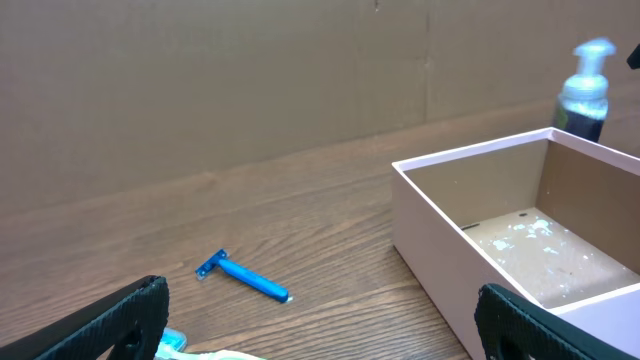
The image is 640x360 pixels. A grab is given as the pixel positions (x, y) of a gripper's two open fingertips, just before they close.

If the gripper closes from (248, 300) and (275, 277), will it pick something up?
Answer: Yes

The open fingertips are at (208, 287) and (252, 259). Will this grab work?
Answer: Yes

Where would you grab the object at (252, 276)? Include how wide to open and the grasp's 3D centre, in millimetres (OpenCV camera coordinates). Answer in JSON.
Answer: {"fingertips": [[231, 291], [257, 270]], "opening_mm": 35, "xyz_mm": [-81, 104, 341]}

